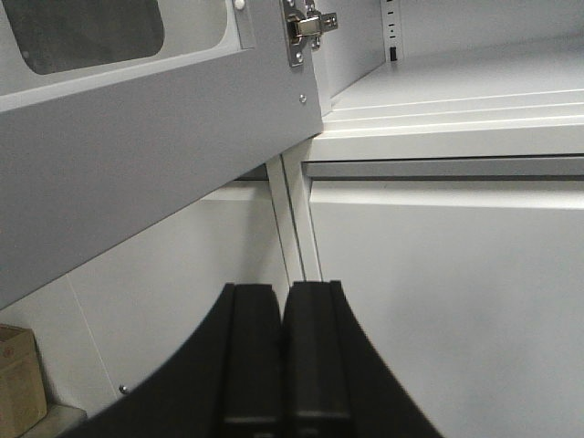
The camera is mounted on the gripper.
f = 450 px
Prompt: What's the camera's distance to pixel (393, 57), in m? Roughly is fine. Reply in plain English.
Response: Relative to the camera, pixel (393, 57) sits at a depth of 0.80 m.

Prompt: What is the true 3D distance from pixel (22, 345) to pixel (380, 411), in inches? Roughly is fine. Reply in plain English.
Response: Between pixel (22, 345) and pixel (380, 411), the distance is 40 in.

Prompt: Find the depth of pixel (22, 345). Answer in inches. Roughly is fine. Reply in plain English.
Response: Measured from the camera, pixel (22, 345) is 36 in away.

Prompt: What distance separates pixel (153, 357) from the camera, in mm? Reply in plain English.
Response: The distance between the lens and pixel (153, 357) is 743 mm.

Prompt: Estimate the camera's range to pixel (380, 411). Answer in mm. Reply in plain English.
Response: Measured from the camera, pixel (380, 411) is 73 mm away.

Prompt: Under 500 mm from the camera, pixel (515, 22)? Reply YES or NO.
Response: NO

